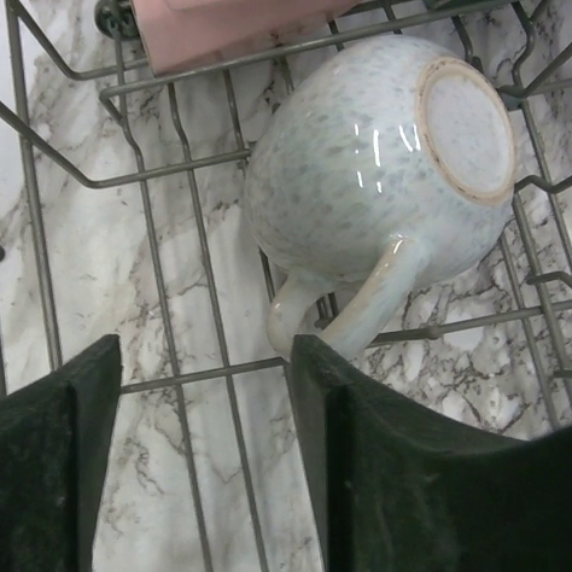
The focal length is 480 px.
- If the handle at column 389, row 285 slid sideways at a constant speed, which way, right or left, would get it out of the photo sooner?
- Right
- In standard image coordinates, where y grows downward, which of the speckled grey mug at column 380, row 176 or the handle at column 389, row 285 has the larger y value?
- The handle
